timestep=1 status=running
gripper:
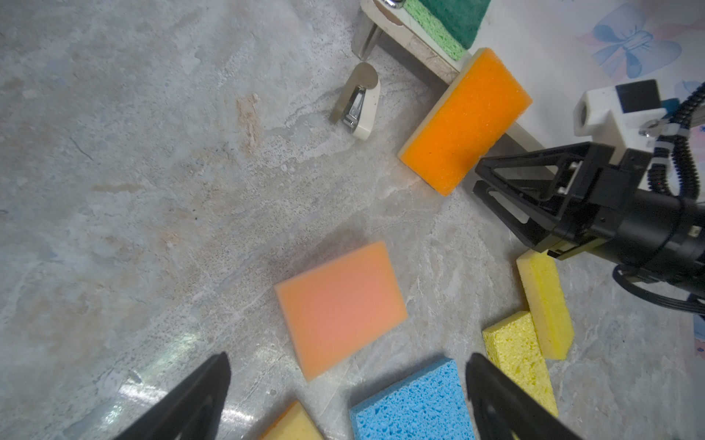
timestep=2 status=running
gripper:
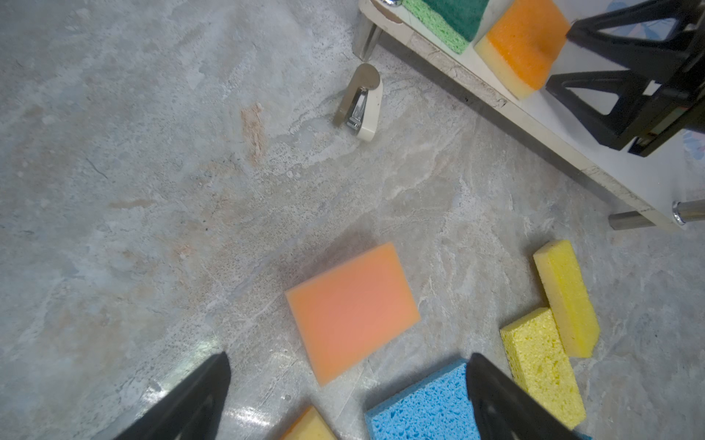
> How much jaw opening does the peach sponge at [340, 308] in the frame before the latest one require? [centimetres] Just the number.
10.0
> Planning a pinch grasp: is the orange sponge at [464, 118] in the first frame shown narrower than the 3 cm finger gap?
Nope.
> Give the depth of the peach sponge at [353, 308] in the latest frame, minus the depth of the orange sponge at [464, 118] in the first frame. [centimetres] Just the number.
-4.3
